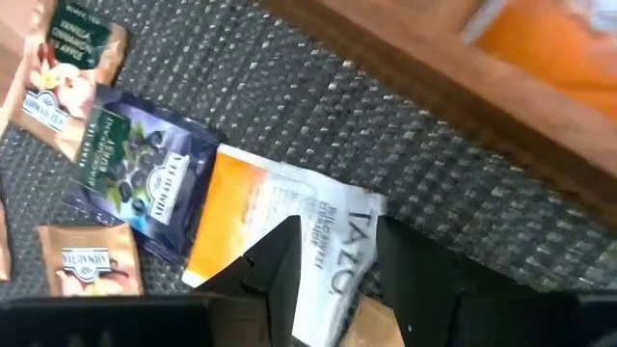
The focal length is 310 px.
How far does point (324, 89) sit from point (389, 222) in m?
0.060

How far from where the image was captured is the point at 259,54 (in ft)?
0.445

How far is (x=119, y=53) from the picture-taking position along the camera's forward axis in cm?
16.0

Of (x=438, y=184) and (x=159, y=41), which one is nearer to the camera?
(x=438, y=184)

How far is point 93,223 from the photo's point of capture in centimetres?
16.5

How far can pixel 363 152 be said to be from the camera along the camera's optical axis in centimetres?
12.1

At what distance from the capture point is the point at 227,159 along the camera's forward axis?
13.8cm

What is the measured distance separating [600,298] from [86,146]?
0.203 meters

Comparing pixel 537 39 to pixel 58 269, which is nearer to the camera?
pixel 537 39

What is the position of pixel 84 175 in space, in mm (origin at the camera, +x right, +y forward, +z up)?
(-123, 167, -1)

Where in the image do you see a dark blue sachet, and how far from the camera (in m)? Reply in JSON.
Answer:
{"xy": [145, 183], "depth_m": 0.153}

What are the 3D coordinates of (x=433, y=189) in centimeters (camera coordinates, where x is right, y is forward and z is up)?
(4.3, 11.3, -0.6)

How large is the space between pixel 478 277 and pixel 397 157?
0.199 ft

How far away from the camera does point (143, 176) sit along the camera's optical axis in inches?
6.04

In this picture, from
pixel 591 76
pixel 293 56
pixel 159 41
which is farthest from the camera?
pixel 159 41

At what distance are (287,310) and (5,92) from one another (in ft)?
0.744

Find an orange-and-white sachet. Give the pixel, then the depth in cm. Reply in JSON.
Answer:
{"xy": [253, 209], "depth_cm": 13.3}

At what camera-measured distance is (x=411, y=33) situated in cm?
7.0

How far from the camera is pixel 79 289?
0.538ft
